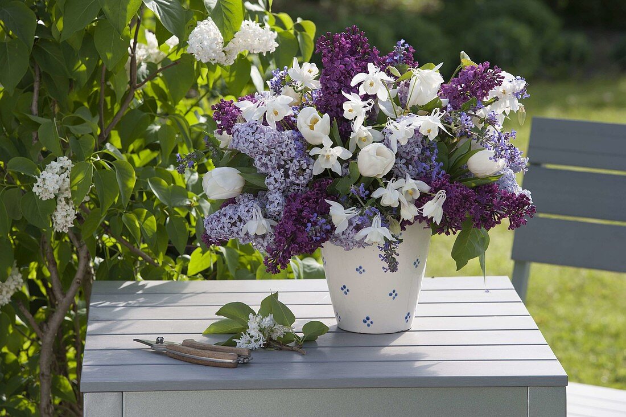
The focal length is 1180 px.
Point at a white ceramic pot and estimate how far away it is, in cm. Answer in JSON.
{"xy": [375, 285], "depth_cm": 184.2}
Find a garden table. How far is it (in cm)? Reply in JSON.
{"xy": [336, 367], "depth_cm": 174.7}
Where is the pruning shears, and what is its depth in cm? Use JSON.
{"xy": [200, 352], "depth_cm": 175.1}
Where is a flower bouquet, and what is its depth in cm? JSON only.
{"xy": [367, 169], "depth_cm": 170.7}
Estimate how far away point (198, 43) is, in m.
2.043
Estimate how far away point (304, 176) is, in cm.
174.0
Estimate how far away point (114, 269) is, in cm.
230.1
